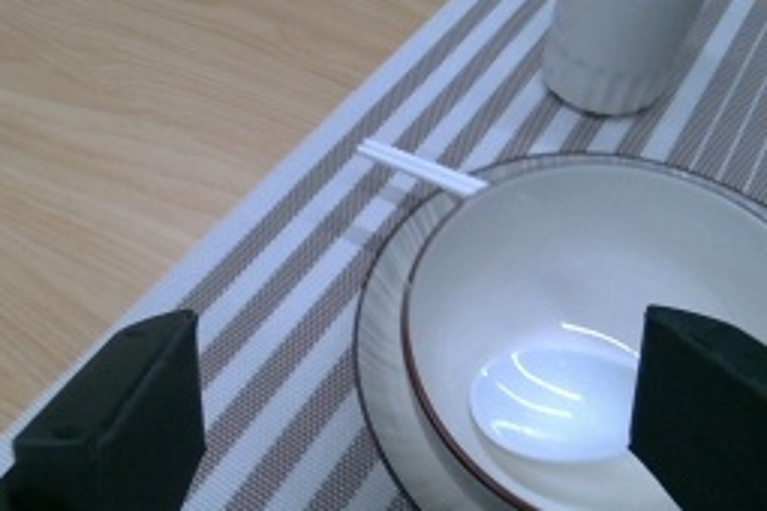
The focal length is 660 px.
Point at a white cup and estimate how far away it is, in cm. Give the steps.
Location: (591, 70)
Endpoints: (553, 7), (683, 35)
Span in pixels = sqrt((683 - 553)**2 + (35 - 7)**2) = 133 px
Actual span ~ 5.8 cm
Depth = focal length * actual span / span in pixels = 660 * 5.8 / 133 = 28.8 cm
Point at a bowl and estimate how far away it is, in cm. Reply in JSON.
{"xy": [597, 235], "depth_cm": 21.6}
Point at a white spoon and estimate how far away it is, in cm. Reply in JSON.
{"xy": [551, 395], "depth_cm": 20.7}
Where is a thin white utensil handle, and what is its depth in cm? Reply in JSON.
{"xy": [449, 178], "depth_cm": 25.2}
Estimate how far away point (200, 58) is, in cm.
35.3
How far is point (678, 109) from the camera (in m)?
0.331
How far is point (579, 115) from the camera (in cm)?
32.8
